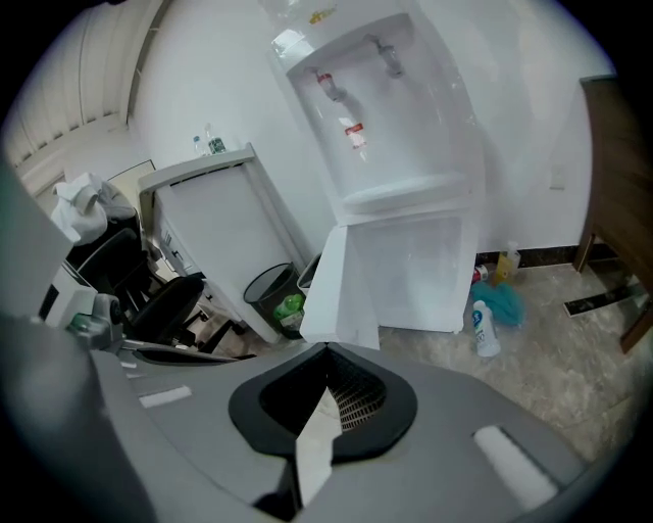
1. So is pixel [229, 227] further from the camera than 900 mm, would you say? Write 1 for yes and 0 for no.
0
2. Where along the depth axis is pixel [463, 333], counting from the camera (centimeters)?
34.7 cm.
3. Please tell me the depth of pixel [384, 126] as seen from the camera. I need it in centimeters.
20.3 cm.
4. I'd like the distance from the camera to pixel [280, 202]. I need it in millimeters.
684 mm.
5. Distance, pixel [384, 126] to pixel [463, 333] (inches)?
22.0 in.
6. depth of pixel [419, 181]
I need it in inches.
8.5 in.
